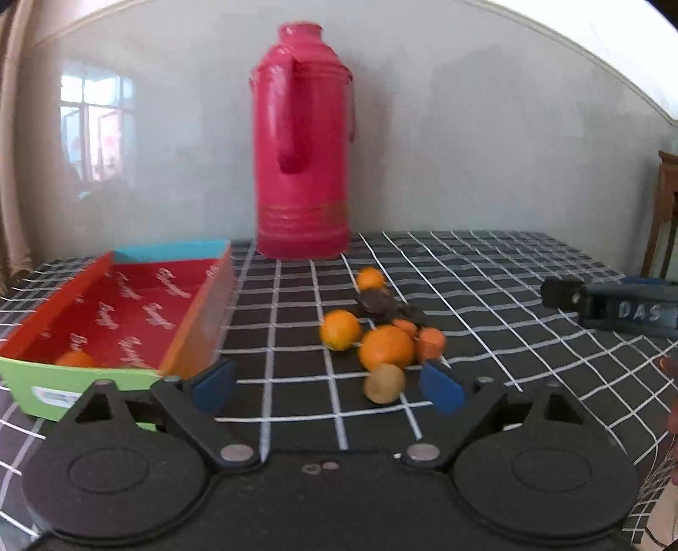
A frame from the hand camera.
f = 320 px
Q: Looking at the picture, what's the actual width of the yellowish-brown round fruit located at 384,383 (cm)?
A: Best guess: 2.5 cm.
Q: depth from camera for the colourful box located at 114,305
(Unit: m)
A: Depth: 0.321 m.
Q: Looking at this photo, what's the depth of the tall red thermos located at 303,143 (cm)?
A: It's roughly 38.5 cm from the lens.
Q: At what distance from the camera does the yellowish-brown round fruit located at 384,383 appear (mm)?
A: 196 mm.
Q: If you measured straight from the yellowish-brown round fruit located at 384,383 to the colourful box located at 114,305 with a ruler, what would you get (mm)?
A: approx 327 mm
